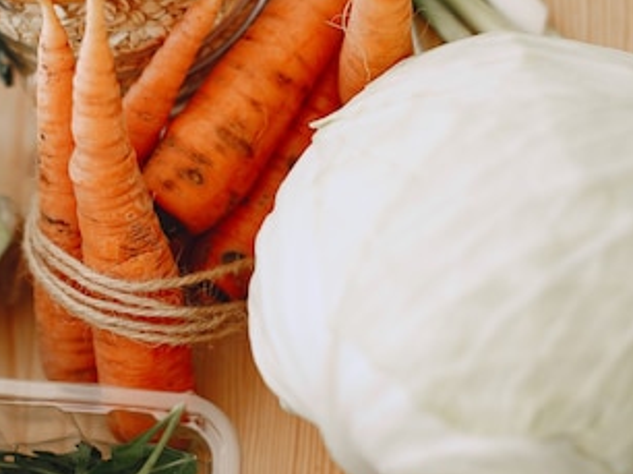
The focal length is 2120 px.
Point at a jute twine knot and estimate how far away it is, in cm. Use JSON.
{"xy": [135, 297], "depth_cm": 60.8}
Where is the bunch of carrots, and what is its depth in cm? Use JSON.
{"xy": [197, 152], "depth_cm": 62.1}
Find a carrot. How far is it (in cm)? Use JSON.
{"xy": [116, 212], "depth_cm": 59.8}
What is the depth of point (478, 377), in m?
0.539
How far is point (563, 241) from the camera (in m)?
0.537
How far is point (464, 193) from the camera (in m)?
0.545
